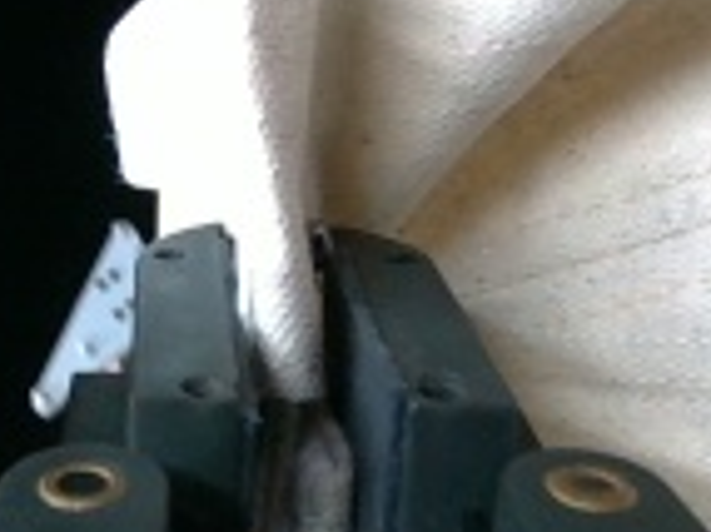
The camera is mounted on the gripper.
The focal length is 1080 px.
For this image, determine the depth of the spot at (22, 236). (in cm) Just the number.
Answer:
134.7
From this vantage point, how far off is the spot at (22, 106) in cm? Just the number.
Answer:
131.0
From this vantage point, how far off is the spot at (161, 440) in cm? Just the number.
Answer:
8.2
